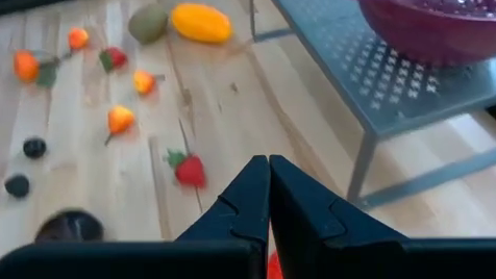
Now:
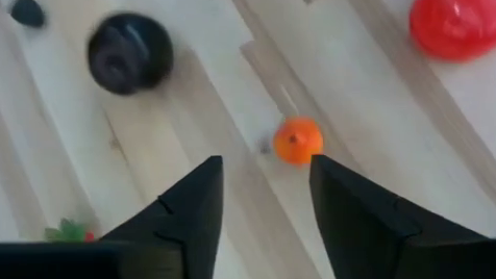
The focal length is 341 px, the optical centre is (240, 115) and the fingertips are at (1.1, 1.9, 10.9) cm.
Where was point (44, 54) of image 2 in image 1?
[9, 220]
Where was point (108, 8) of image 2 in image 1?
[74, 201]
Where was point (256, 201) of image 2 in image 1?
out of view
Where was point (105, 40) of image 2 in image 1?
[56, 225]
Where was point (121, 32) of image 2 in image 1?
[69, 224]
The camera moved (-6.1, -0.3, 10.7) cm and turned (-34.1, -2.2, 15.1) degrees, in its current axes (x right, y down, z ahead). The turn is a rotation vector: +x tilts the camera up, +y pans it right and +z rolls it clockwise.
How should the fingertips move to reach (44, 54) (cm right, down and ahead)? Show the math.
Same point in image 1: (9, 220)
Lens distortion: small, but the point shifts too little to triangulate reliably
Depth by eye ~ 29.1 cm
Right of the camera ~ -16.9 cm
Down from the camera ~ -5.3 cm
From the fingertips = (right, down, depth) - fingertips = (-16.9, -5.3, 29.1) - (1.1, 1.9, 10.9) = (-18.0, -7.2, 18.2) cm
Is that point where the fingertips would close? no
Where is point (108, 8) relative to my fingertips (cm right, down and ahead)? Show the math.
Same point in image 1: (74, 201)
Lens distortion: small, but the point shifts too little to triangulate reliably
Depth by eye ~ 28.0 cm
Right of the camera = (x - centre x) * depth / focal length = (108 - 240) * 28.0 / 341 = -10.8 cm
Down from the camera = (y - centre y) * depth / focal length = (8 - 115) * 28.0 / 341 = -8.8 cm
From the fingertips = (right, down, depth) - fingertips = (-10.8, -8.8, 28.0) - (1.1, 1.9, 10.9) = (-11.9, -10.7, 17.1) cm
Is that point where the fingertips would close? no
